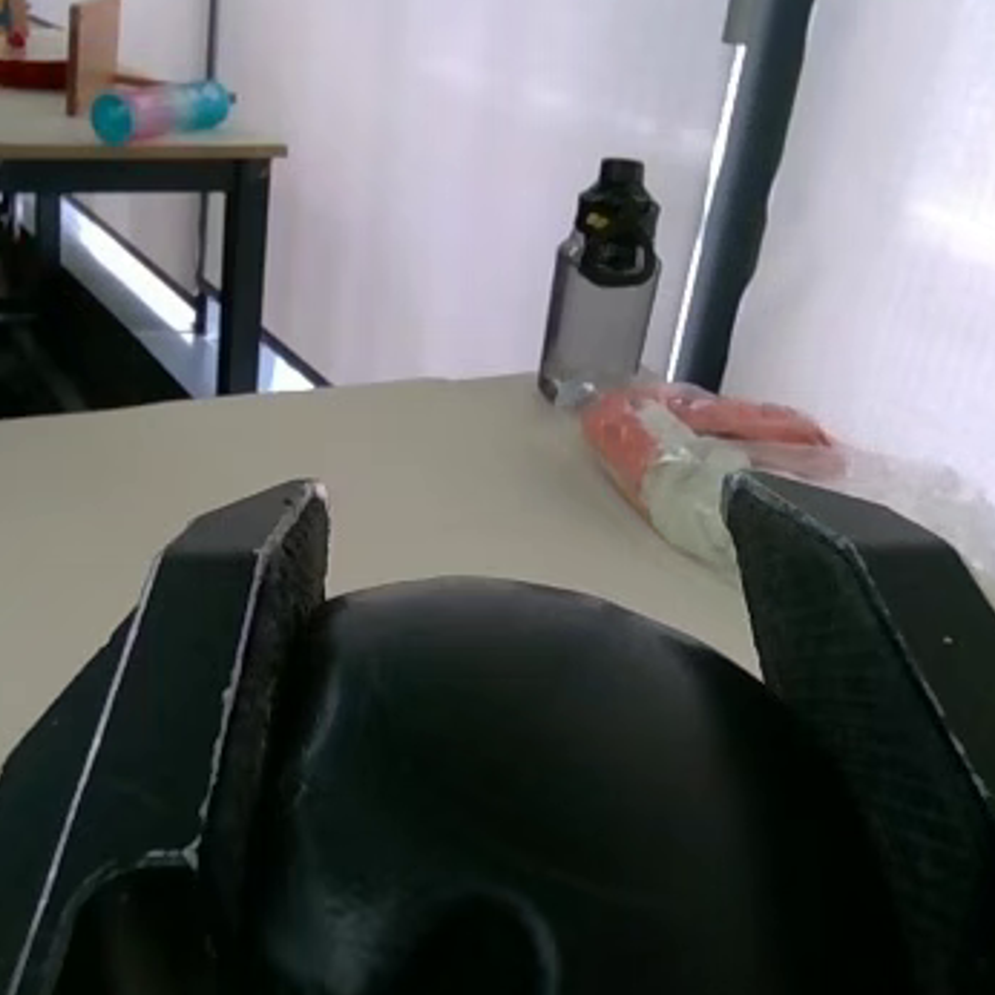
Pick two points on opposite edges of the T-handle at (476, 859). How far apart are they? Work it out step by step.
True size ≈ 3.8 cm
Edges: (254, 859), (872, 859)
Size in pixels = 872 − 254 = 618 px
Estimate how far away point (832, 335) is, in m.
1.045
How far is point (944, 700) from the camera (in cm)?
6.3
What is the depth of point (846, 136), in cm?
101.2
